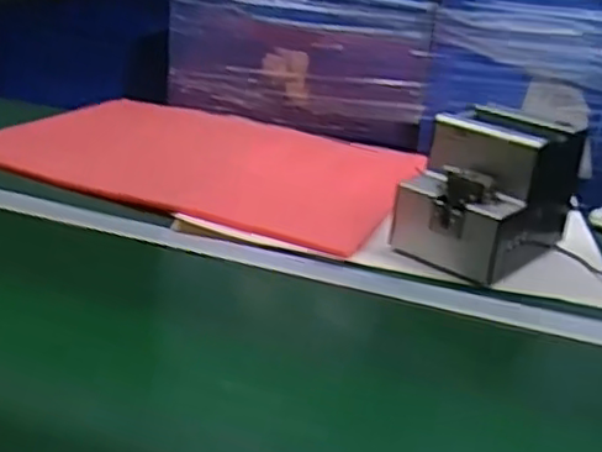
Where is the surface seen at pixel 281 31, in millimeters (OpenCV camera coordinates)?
(-29, -299, 1200)

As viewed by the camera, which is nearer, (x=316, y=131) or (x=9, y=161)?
(x=9, y=161)

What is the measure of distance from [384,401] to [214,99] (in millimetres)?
558

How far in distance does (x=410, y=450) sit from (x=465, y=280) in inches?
20.03

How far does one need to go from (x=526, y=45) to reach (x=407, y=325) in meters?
0.458

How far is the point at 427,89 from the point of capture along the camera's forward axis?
3.848 feet

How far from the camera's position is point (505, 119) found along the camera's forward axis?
89.8cm

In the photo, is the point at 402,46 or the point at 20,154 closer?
the point at 20,154

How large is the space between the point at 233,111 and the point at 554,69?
0.497m

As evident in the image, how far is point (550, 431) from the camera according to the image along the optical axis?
1215 mm

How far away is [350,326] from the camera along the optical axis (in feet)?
4.046

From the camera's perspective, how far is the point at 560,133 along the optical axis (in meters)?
0.842

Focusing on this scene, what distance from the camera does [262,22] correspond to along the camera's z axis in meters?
1.202

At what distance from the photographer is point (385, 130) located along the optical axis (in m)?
1.215

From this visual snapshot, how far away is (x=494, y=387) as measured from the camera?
4.007ft

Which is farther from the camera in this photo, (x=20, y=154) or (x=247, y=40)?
(x=247, y=40)

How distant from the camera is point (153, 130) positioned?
1.175 meters

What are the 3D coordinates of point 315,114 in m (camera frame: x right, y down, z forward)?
(0.022, -0.176, 1.231)

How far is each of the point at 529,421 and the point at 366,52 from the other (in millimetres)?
624

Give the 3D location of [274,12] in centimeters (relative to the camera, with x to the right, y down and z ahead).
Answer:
(-4.1, -32.5, 118.9)

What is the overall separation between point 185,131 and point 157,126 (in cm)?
4.4
